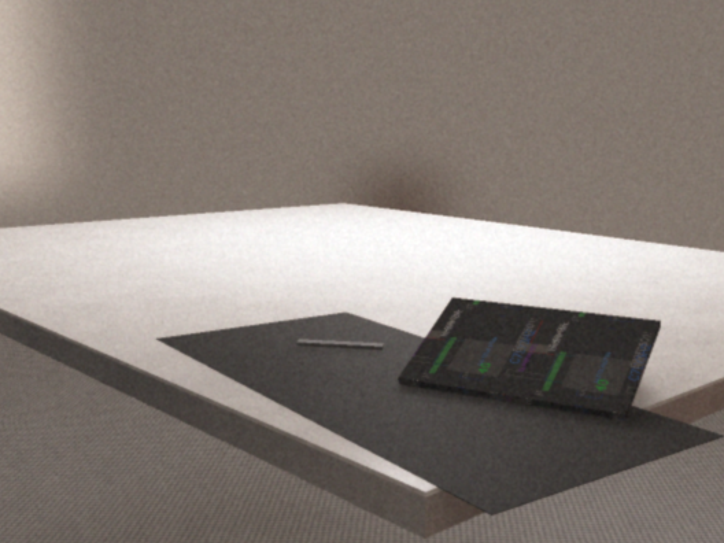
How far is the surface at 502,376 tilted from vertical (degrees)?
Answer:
65
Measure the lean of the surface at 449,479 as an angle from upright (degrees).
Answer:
90
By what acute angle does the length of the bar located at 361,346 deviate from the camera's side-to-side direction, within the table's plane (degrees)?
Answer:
11
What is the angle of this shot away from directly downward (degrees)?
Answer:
80
